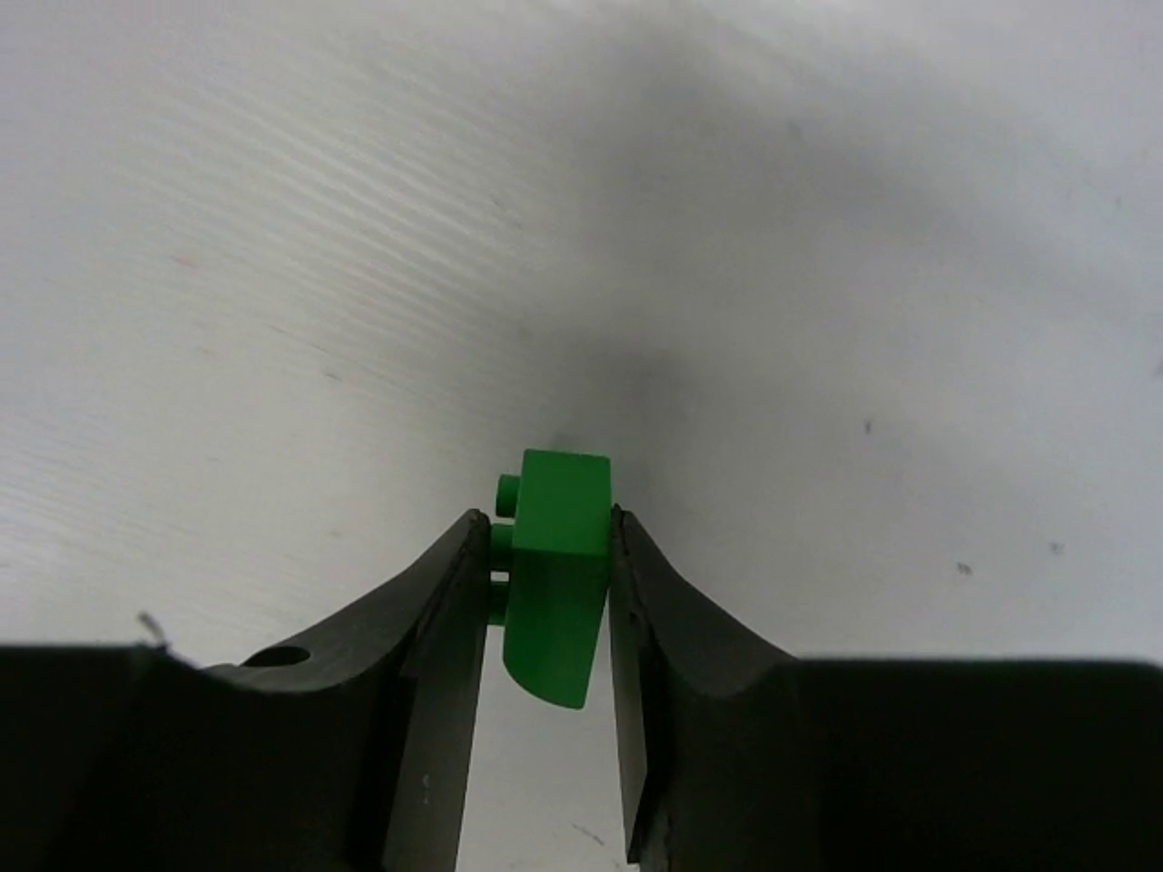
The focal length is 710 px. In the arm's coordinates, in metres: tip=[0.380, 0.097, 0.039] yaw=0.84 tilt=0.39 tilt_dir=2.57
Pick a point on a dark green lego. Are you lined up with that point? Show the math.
Dark green lego: at (551, 553)
Spot straight below the gripper: (551, 525)
Gap right in the image ≈ 0.002 m
Gap up in the image ≈ 0.003 m
Image right, in the arm's axes = (cos(yaw), sin(yaw)) = (cos(0.84), sin(0.84)) = (0.667, 0.745)
Image up, in the arm's axes = (-sin(yaw), cos(yaw)) = (-0.745, 0.667)
Move = gap right × image right + gap up × image up = 0.002 × (0.667, 0.745) + 0.003 × (-0.745, 0.667) = (-0.001, 0.003) m
Goal = tip + move = (0.380, 0.097) + (-0.001, 0.003) = (0.379, 0.100) m
Distance to move = √((-0.001)² + 0.003²) = 0.003 m
Lined up (within 0.02 m)? 0.003 < 0.02, so yes
